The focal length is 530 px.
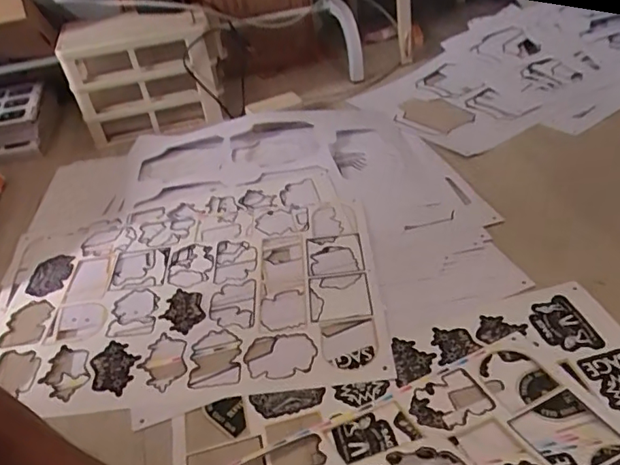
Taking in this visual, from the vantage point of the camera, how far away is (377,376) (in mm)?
539

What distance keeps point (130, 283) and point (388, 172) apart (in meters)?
0.417

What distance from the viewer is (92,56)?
0.957 metres

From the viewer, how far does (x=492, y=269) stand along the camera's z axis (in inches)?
25.05

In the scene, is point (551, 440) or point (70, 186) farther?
point (70, 186)

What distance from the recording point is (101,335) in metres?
0.629

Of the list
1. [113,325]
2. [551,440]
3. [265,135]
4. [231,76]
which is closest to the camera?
[551,440]

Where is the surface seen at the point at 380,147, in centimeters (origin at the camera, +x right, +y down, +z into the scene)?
(11.9, -14.3, 89.2)

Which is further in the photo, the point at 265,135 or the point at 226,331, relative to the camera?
the point at 265,135

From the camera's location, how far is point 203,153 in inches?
36.45

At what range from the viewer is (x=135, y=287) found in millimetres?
685

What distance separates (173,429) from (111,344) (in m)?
0.144

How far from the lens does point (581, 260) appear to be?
94.3 cm

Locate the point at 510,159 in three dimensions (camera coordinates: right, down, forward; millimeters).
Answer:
(307, -111, 804)

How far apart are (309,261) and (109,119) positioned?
544mm

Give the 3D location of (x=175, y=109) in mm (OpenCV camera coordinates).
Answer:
(-255, -232, 1010)

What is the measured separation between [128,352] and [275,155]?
0.434m

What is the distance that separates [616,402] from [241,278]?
437 millimetres

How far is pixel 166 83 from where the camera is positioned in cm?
95.9

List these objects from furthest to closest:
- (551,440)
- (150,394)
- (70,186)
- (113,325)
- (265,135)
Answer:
(265,135) > (70,186) > (113,325) > (150,394) > (551,440)

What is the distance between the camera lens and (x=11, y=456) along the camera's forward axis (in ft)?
1.101

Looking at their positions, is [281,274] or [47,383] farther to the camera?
[281,274]

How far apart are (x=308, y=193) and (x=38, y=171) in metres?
0.594
